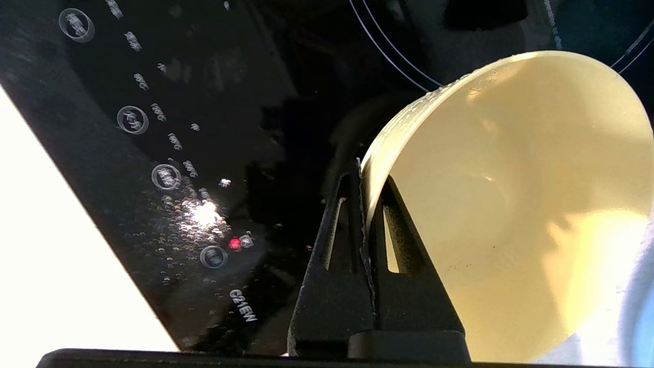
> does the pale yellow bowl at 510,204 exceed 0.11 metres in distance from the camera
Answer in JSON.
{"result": true}
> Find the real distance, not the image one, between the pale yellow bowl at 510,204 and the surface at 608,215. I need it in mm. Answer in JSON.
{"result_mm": 43}
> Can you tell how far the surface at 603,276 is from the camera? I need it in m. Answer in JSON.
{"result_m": 0.159}
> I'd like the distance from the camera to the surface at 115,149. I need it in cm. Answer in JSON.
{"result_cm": 16.9}
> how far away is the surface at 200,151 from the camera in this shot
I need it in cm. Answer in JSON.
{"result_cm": 17.5}
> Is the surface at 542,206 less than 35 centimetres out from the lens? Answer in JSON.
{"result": true}
